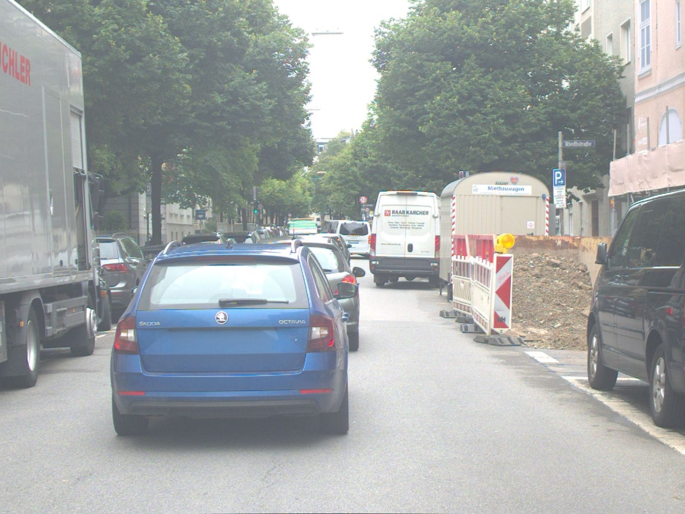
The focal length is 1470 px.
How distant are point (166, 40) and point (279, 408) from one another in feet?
67.3

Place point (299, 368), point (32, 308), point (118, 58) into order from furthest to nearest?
point (118, 58)
point (32, 308)
point (299, 368)

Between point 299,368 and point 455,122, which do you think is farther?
point 455,122

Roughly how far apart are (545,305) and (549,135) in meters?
25.2

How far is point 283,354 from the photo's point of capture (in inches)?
393

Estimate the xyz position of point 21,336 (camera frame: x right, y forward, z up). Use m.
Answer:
(-3.14, 14.30, -0.77)

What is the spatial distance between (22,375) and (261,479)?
5958mm

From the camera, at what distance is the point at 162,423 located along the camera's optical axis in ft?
33.7

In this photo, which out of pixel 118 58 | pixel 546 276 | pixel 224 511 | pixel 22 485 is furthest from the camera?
pixel 118 58

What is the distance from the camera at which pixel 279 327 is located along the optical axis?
994 centimetres

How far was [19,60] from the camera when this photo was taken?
1234 centimetres

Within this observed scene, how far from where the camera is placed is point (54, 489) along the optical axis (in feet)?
29.1

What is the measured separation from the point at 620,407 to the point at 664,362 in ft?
4.53

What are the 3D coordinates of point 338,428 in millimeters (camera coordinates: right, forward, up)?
(-30, 10629, -1233)

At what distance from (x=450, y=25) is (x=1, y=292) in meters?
34.3

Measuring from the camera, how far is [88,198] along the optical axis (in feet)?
60.9

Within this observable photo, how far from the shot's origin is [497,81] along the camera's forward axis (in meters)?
44.8

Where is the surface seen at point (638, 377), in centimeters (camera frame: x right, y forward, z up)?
(265, 1320, -107)

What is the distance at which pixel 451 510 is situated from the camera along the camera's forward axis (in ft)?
26.4

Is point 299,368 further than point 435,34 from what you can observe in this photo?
No

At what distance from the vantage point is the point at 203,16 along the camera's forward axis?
30.7m

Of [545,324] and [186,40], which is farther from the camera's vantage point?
[186,40]

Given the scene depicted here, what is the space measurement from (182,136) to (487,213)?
13.0m
